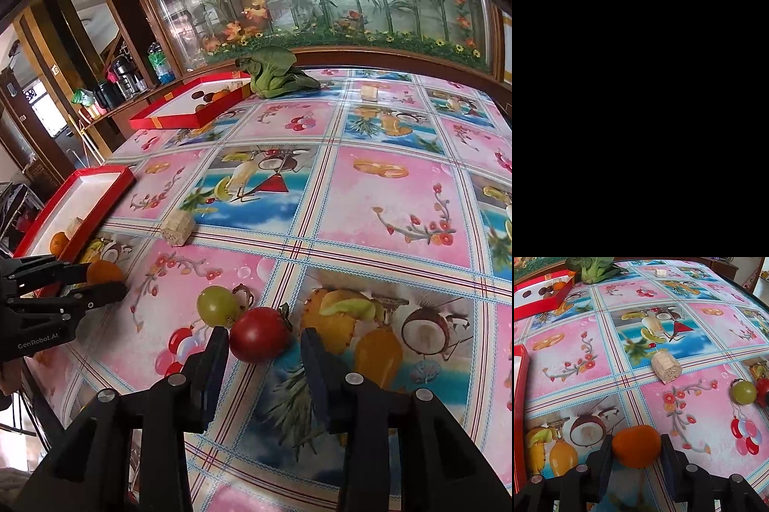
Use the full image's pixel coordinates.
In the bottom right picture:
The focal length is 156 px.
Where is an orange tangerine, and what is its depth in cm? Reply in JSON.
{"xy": [636, 446], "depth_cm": 9.8}
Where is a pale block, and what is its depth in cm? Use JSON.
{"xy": [661, 272], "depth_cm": 31.0}
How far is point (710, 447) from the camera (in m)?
0.123
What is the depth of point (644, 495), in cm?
10.5
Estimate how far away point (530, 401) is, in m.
0.145
